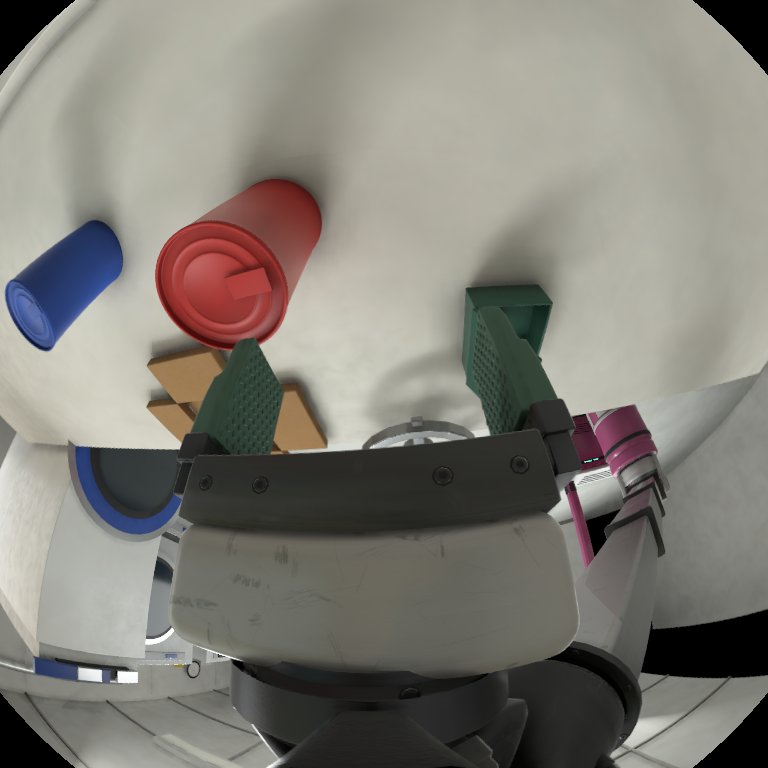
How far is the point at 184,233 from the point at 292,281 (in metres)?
0.066

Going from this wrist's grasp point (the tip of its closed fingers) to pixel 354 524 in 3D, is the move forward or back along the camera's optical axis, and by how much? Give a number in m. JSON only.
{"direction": "back", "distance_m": 0.074}

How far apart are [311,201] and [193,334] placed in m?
0.133

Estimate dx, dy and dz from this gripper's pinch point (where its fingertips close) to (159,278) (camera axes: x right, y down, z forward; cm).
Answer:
(-11.8, -4.5, -0.6)

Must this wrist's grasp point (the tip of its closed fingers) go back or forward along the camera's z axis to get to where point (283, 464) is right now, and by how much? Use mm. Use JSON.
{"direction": "back", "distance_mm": 62}

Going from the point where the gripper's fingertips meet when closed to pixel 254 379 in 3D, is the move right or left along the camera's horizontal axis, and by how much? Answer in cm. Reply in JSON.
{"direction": "left", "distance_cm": 4.8}

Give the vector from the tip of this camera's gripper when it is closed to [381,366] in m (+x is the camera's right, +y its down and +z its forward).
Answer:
(0.004, -0.007, 0.216)

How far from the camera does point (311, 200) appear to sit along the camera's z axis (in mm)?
197

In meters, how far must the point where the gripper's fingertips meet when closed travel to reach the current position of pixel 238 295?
0.078

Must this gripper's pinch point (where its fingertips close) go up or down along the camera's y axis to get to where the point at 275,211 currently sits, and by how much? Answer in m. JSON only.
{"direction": "up", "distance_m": 0.086}

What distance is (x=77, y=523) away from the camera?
18.95 inches

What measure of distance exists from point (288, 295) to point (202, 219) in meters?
0.063

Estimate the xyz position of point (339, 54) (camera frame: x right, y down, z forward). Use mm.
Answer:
(-31, -231, 113)

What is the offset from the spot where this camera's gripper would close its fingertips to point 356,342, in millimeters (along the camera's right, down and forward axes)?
(-23, -31, 188)

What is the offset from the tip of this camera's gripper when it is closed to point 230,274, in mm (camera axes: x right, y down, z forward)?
(-72, -43, 1)

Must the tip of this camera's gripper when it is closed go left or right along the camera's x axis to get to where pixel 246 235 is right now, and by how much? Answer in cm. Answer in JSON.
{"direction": "left", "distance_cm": 5.6}

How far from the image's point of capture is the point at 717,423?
2.508m

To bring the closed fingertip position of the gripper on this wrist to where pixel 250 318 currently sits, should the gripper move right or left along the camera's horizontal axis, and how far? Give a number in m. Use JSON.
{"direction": "left", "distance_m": 0.068}

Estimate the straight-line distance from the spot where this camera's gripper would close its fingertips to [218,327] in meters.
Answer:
0.097

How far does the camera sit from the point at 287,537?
0.057 meters
